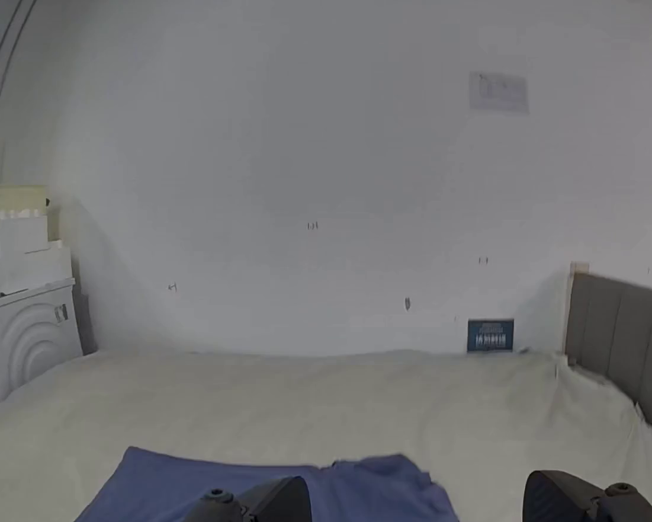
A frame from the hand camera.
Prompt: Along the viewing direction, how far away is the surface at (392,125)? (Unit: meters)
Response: 1.158

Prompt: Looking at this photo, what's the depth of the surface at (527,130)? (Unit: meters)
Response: 1.041

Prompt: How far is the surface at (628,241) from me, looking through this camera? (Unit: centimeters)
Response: 95.2

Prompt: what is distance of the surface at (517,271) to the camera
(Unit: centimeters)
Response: 107.5

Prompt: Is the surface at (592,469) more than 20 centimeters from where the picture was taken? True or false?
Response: True.

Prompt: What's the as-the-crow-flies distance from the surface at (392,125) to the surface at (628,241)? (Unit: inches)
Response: 40.4

